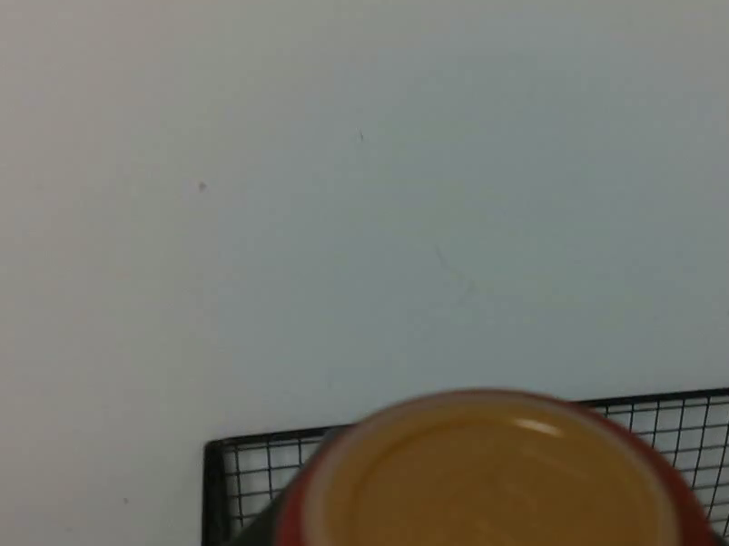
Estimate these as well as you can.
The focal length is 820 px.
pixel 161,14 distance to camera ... 28.9 cm.
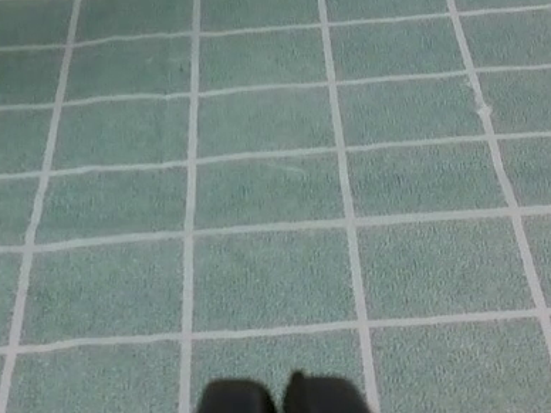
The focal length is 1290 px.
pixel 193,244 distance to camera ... 38.4 cm.
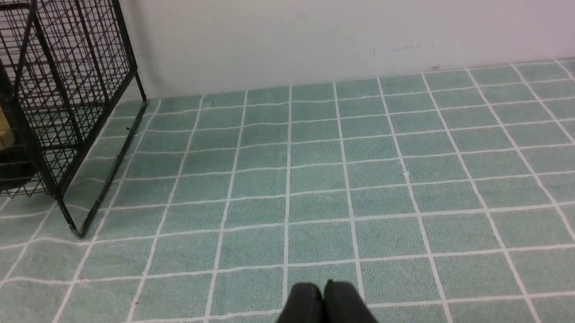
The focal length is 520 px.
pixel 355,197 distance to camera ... 40.3 cm.
